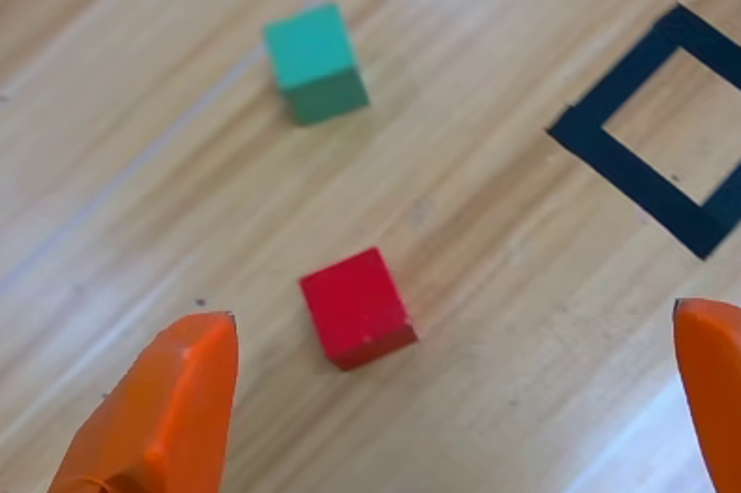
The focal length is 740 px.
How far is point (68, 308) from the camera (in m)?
0.39
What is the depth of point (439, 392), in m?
0.35
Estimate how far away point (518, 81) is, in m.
0.39
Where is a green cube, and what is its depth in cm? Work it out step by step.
Pixel: (310, 49)
Endpoints: (298, 13), (331, 117)
Apparent span = √((331 − 298)² + (117 − 13)²) = 109 px
Real span ≈ 5.4 cm
Depth = focal length × real span / apparent span = 740 × 5.4 / 109 = 36.7 cm
